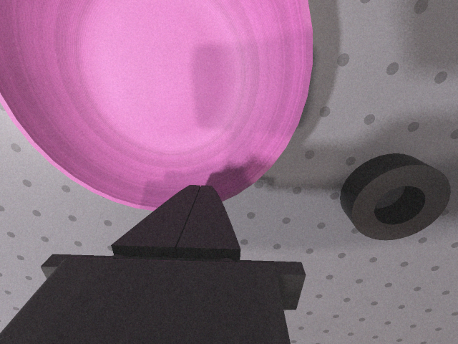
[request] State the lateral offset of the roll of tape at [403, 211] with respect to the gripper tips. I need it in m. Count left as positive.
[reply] -0.145
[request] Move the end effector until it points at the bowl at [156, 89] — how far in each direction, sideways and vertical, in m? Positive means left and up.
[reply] (0.028, 0.054)
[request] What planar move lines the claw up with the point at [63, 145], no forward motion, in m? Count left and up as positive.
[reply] (0.082, 0.024)
